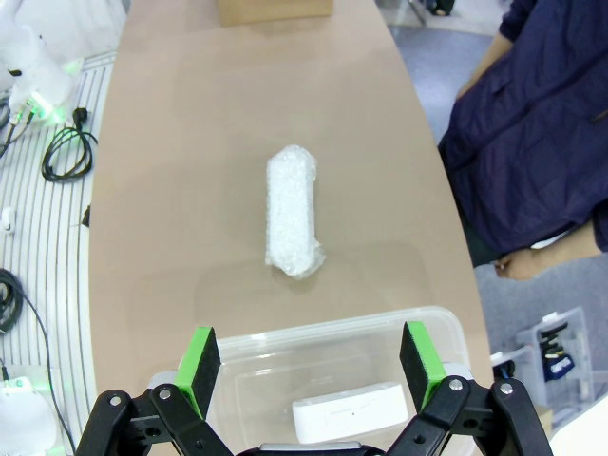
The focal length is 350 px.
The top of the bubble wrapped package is 3.2 inches above the tabletop.
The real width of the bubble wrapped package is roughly 2.3 inches.
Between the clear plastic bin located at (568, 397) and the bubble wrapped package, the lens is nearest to the bubble wrapped package.
